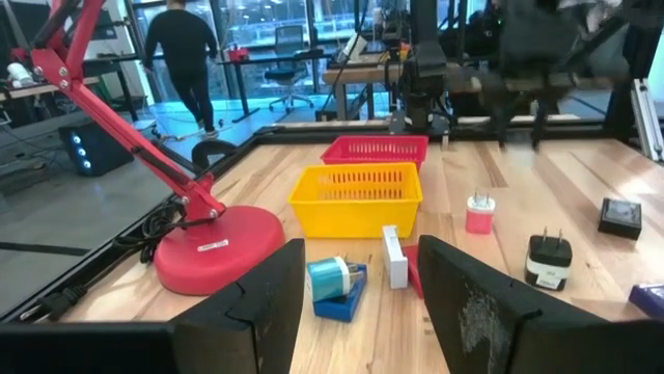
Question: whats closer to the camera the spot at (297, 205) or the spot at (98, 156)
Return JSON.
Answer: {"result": "spot at (297, 205)"}

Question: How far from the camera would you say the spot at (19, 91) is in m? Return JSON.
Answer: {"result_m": 2.98}

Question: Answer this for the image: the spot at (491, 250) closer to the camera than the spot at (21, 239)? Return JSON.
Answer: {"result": true}

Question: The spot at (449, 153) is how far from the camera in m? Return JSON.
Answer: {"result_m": 0.64}

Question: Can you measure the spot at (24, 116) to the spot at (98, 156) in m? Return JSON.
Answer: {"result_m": 0.77}

